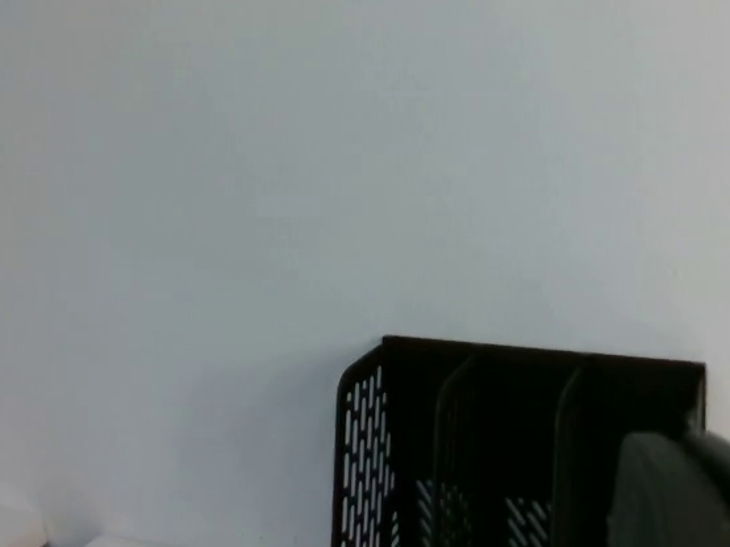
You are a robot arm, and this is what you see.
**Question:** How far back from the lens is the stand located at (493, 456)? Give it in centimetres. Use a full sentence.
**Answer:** From the lens, the stand located at (493, 456) is about 63.7 cm away.

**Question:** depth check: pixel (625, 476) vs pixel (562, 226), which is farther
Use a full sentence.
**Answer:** Of pixel (625, 476) and pixel (562, 226), the one farther from the camera is pixel (562, 226).

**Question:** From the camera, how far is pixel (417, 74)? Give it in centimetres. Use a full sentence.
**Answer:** From where the picture was taken, pixel (417, 74) is about 58.2 cm away.

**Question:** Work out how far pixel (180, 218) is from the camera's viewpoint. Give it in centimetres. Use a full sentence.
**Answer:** Judging by eye, pixel (180, 218) is 70.3 cm from the camera.

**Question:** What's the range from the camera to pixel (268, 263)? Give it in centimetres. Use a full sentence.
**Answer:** The image puts pixel (268, 263) at a depth of 68.0 cm.

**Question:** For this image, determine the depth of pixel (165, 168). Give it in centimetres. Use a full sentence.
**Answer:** Seen from the camera, pixel (165, 168) lies at a depth of 69.4 cm.

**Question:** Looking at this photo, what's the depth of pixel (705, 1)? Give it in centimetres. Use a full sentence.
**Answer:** Pixel (705, 1) has a depth from the camera of 49.8 cm.

